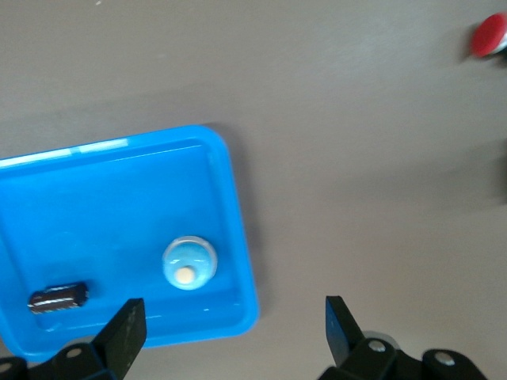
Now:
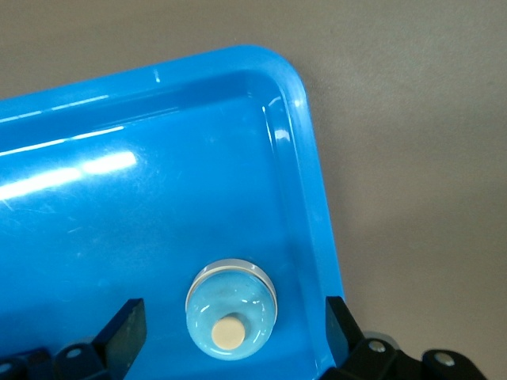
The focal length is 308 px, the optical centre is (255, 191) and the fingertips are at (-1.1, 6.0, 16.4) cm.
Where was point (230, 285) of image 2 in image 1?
[186, 251]
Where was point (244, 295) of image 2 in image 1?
[193, 257]
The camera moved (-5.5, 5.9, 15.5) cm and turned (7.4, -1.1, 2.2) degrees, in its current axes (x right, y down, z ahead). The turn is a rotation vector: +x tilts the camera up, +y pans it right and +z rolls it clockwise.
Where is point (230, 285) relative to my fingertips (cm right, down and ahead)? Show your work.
In image 1: (186, 251)
Lens distortion: small
With the camera's turn undone = (186, 251) rotated by (-7.4, 1.1, -2.2) degrees = (193, 296)
Shift in x = 193 − 230 = -37 px
Pixels from centre = 193 − 255 = -62 px
Depth = (focal length × move right − pixels from centre × move ahead) / shift = (308 × (-5.5) − (-62) × 15.5) / (-37) = (-1694 − (-961)) / (-37) = -733 / (-37) = 19.8 cm
Right of the camera = (x − centre x) × depth / focal length = (230 − 255) × 19.8 / 308 = -1.6 cm
Down from the camera = (y − centre y) × depth / focal length = (285 − 191) × 19.8 / 308 = 6.0 cm
From the fingertips = (right, down, depth) − fingertips = (-1.6, 6.0, 19.8) − (-1.1, 6.0, 16.4) = (-0.5, 0.0, 3.4) cm
Between the fingers? no
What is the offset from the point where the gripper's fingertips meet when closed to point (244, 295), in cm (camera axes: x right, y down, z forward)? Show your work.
In image 1: (193, 257)
Lens distortion: small
With the camera's turn undone = (193, 257) rotated by (-7.4, 1.1, -2.2) degrees = (200, 302)
Shift in x = 200 − 244 = -44 px
Pixels from centre = 200 − 255 = -55 px
Depth = (focal length × move right − pixels from centre × move ahead) / shift = (308 × (-5.5) − (-55) × 15.5) / (-44) = (-1694 − (-852.5)) / (-44) = -841.5 / (-44) = 19.1 cm
Right of the camera = (x − centre x) × depth / focal length = (244 − 255) × 19.1 / 308 = -0.7 cm
Down from the camera = (y − centre y) × depth / focal length = (295 − 191) × 19.1 / 308 = 6.4 cm
From the fingertips = (right, down, depth) − fingertips = (-0.7, 6.4, 19.1) − (-1.1, 6.0, 16.4) = (0.4, 0.4, 2.7) cm
Between the fingers? no
